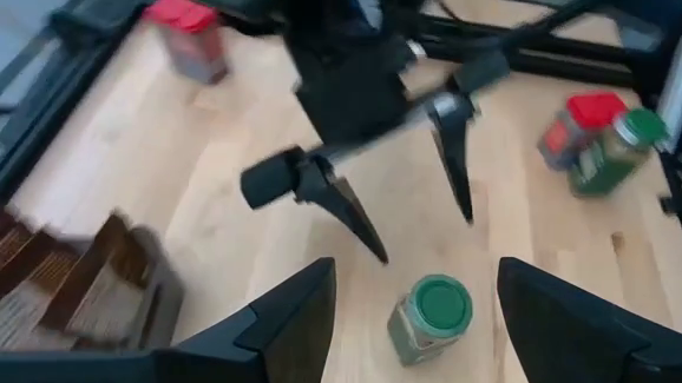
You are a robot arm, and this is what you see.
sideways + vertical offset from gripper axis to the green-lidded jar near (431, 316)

Right by 2.3 centimetres, then down by 9.6 centimetres.

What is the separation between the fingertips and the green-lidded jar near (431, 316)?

15.5 centimetres.

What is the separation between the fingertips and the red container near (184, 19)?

44.3 centimetres.

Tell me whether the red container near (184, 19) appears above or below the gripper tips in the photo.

Above.

